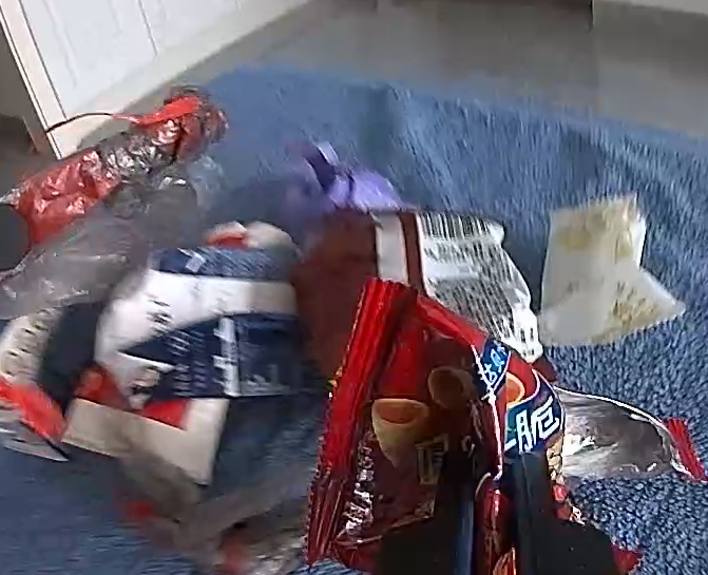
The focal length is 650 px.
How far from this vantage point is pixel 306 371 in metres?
0.234

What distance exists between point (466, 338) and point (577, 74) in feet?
4.946

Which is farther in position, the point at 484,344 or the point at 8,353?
the point at 8,353

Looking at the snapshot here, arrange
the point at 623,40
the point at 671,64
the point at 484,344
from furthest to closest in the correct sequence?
the point at 623,40, the point at 671,64, the point at 484,344

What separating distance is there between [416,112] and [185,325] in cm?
24.9

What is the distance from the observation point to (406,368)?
4.53 inches

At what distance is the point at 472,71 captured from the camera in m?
1.557

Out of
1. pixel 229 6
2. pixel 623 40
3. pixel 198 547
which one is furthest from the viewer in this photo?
pixel 229 6

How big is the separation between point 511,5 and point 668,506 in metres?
1.953

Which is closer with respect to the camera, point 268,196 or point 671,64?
point 268,196

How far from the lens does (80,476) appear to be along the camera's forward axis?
0.265 m

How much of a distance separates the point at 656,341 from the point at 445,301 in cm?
9.1

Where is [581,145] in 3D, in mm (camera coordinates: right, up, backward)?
(130, 84, -353)

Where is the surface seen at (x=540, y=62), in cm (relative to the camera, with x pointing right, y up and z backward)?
(45.1, 57.2, -151.8)

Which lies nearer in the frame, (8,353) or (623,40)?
(8,353)

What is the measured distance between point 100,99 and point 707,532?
1.947 m

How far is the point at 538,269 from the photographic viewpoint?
0.286m

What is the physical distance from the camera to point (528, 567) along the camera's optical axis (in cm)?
8.5

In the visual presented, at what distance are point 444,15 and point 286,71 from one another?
1.565 meters

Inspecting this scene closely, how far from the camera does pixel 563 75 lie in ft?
4.736

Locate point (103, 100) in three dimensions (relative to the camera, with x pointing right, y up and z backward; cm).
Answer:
(-77.2, 55.1, -180.1)

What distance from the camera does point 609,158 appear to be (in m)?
0.338

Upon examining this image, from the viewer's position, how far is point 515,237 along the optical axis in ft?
1.008
